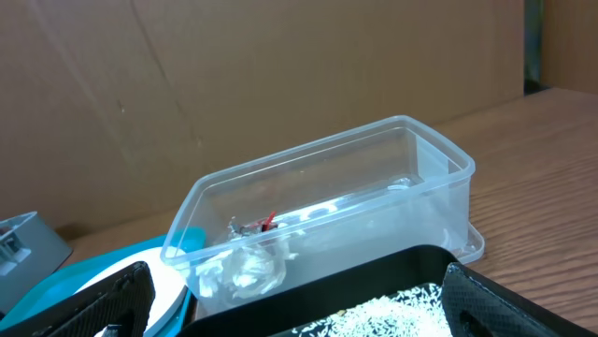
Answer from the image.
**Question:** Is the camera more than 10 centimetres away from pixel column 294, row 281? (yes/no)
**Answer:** yes

